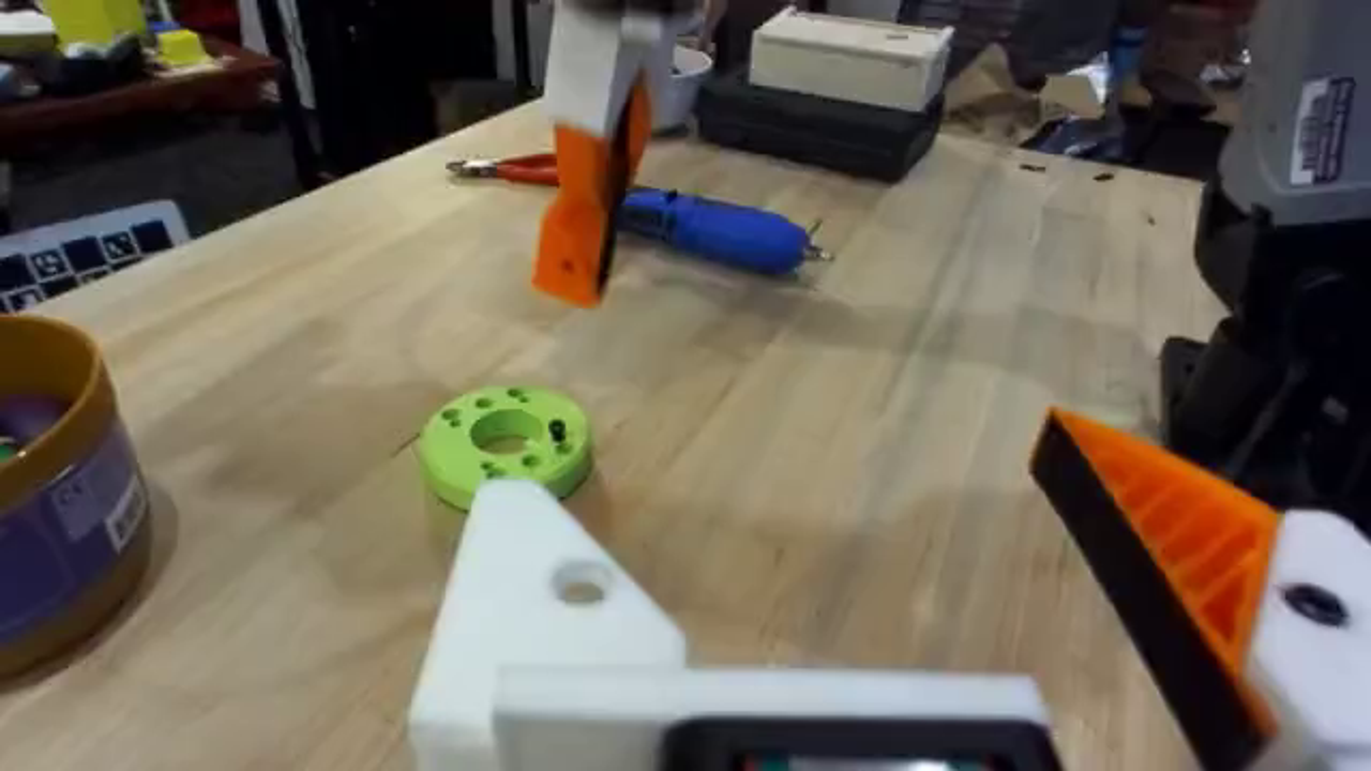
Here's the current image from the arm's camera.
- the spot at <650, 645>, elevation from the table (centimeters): 19.9
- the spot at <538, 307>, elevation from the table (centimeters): 0.0
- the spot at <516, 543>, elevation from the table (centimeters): 19.9
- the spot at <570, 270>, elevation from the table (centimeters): 7.7
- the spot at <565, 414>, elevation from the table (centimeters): 2.1
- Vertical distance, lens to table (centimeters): 28.3
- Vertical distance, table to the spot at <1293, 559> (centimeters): 17.6
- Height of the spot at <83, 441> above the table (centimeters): 8.7
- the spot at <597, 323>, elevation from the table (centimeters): 0.0
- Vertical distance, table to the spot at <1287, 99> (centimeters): 20.1
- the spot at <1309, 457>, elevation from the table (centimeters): 3.0
